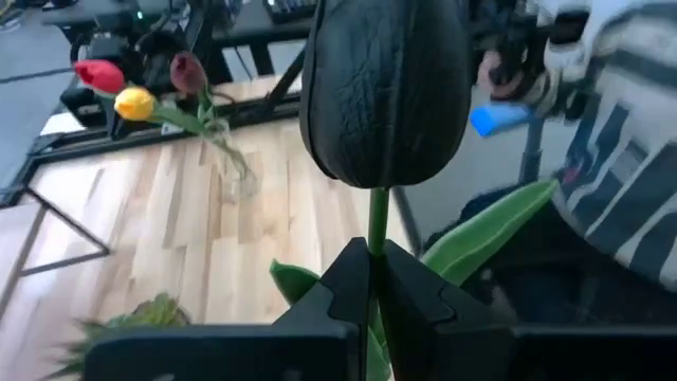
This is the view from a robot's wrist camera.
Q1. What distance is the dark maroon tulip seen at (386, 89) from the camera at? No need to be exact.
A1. About 77 millimetres

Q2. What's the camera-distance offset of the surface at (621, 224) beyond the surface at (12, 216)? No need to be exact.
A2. About 249 millimetres

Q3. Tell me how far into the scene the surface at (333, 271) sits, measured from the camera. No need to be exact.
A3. About 80 millimetres

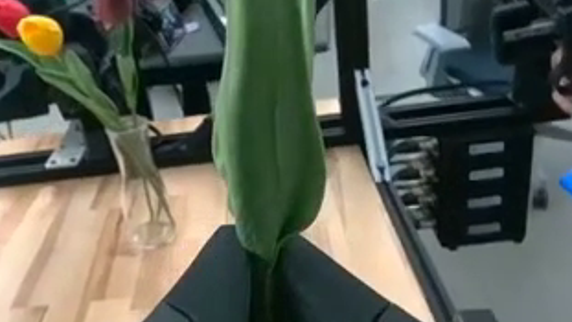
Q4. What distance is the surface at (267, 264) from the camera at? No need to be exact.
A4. About 92 millimetres

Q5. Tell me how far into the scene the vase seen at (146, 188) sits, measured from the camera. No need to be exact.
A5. About 690 millimetres

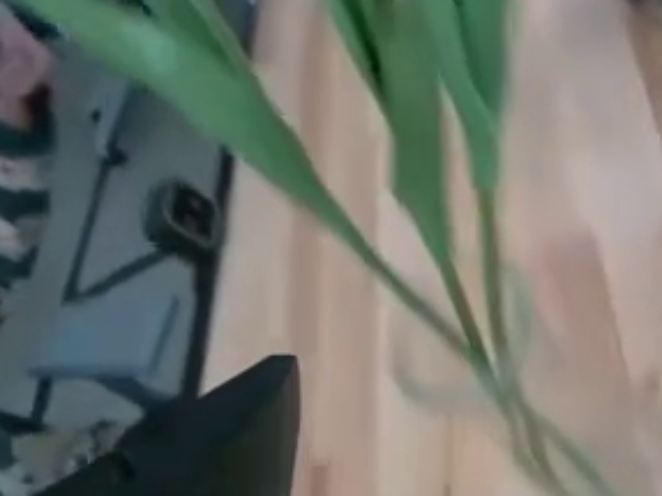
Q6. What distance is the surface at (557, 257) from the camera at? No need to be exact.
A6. About 392 millimetres

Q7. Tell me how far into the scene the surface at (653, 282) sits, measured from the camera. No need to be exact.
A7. About 349 millimetres

